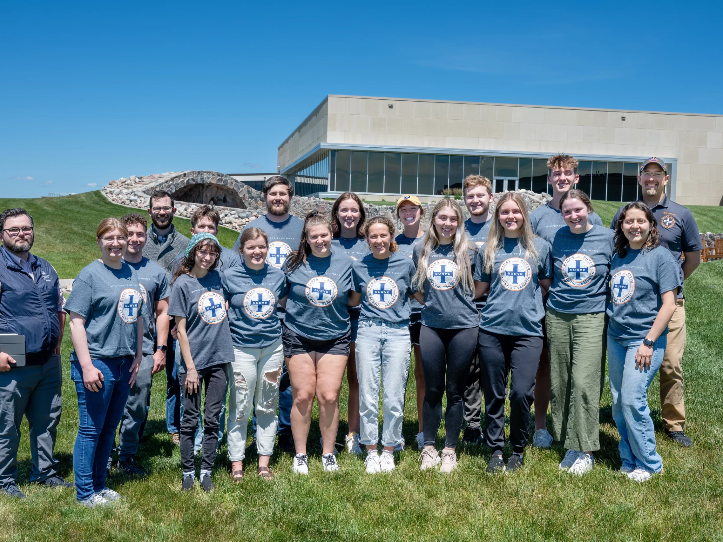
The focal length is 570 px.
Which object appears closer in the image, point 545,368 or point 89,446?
point 89,446

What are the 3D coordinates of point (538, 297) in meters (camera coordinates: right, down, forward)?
(1.39, 0.21, 4.49)

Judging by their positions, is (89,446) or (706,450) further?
(706,450)

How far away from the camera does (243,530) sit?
360 cm

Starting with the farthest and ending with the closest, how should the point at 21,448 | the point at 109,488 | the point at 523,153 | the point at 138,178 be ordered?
the point at 523,153
the point at 138,178
the point at 21,448
the point at 109,488

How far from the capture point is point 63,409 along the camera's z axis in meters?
6.20

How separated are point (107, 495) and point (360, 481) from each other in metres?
1.81

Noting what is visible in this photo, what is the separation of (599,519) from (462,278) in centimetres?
188

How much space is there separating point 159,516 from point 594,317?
3465mm

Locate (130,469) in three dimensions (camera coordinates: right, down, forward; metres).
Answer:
(-1.90, 1.63, 4.65)

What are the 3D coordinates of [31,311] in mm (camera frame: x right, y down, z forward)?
(-2395, 297, 4101)

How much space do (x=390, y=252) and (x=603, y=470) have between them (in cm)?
236

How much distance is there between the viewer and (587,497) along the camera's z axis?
156 inches

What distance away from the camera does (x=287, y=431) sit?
17.3 ft

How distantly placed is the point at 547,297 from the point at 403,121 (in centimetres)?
3431

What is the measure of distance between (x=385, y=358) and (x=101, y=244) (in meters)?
2.28

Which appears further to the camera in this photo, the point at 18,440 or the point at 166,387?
the point at 166,387

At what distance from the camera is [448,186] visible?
3573 centimetres

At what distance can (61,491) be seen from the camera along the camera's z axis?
4.16 meters

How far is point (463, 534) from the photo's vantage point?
3.51 m

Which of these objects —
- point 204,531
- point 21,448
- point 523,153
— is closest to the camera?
point 204,531

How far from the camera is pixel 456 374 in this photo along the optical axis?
453 centimetres

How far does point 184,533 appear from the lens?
11.7 ft
